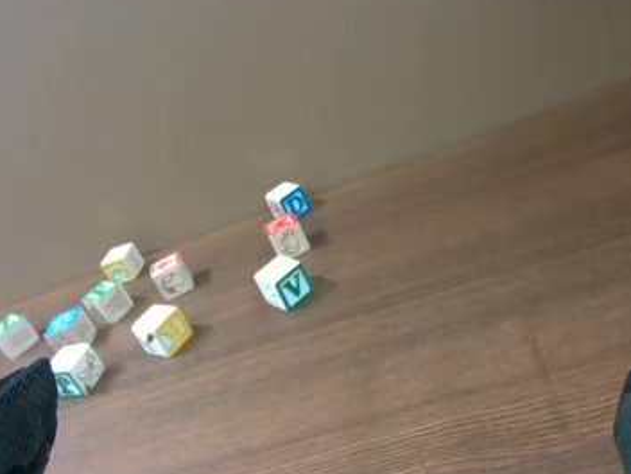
Tell me the along-axis distance from the gripper's tips to the cube located at (160,329). Answer in a sentence. The cube located at (160,329) is 29.7 cm ahead.
Figure out whether the cube located at (160,329) lies left or right of the hand. Tell me briefly. left
